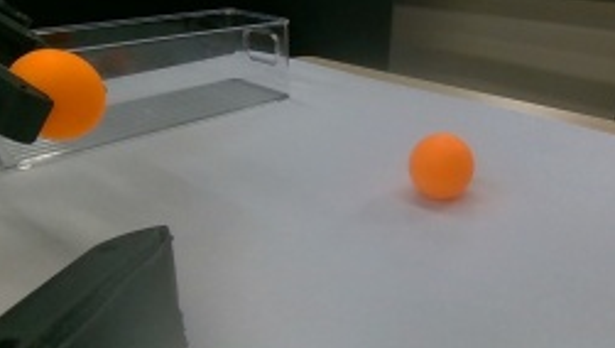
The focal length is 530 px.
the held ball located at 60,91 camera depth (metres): 0.241
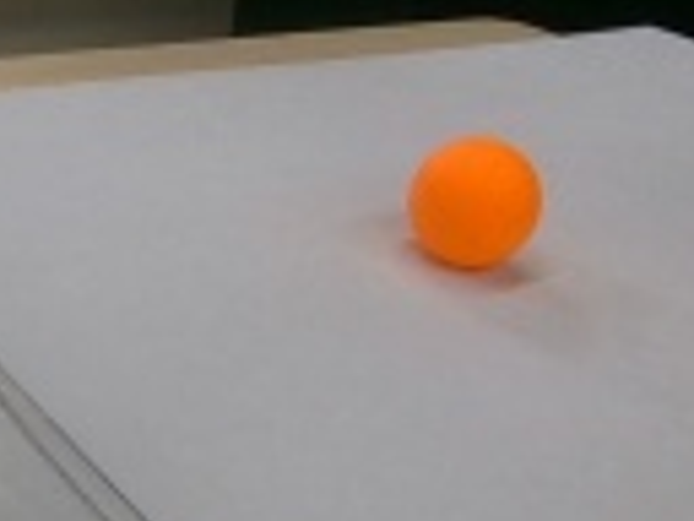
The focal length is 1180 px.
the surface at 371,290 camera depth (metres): 0.362
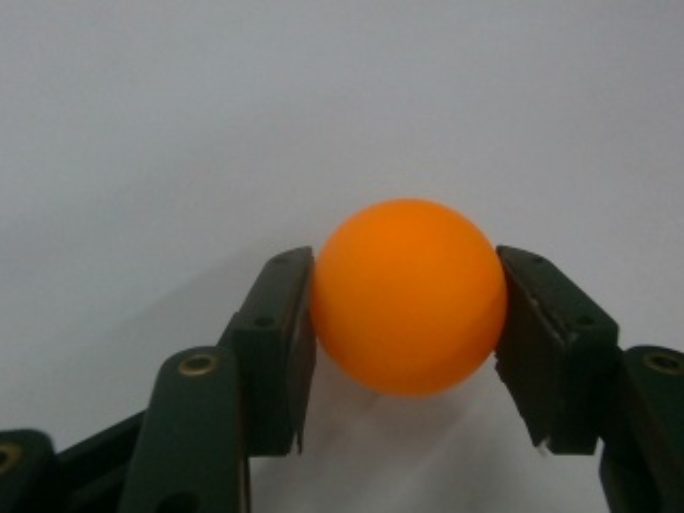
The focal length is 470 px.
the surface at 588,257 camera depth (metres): 0.154
